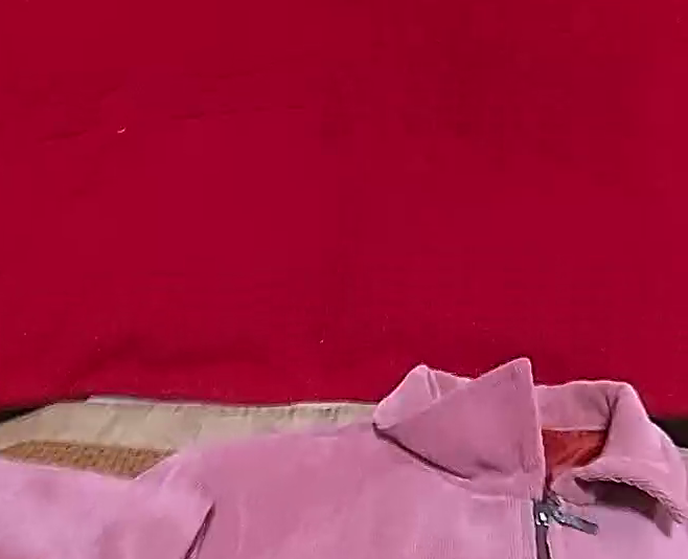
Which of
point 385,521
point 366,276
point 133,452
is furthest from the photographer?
point 366,276

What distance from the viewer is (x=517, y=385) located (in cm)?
32.9

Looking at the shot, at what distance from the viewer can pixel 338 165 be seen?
0.509m

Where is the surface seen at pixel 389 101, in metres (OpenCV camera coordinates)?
(0.036, -0.149, 0.515)

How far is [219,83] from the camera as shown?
539 mm

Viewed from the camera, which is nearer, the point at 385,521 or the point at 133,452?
the point at 385,521

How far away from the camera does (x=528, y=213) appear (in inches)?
18.83

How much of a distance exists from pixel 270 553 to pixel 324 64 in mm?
400

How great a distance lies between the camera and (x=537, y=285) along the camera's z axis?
1.525 feet

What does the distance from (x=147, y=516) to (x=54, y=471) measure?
7.4 centimetres

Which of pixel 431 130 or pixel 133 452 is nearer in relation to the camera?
pixel 133 452

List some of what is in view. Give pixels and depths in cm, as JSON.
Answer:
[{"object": "red blanket", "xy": [391, 152], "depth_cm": 50.6}]

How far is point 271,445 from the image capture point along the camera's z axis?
35.2 centimetres

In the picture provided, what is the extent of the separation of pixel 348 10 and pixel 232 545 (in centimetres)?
45.0

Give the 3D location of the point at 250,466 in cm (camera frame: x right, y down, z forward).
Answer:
(-5.1, 9.9, 33.3)

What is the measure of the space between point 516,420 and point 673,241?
23.5 centimetres

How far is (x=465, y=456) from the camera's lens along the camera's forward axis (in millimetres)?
329

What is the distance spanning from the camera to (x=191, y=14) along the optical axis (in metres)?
0.558
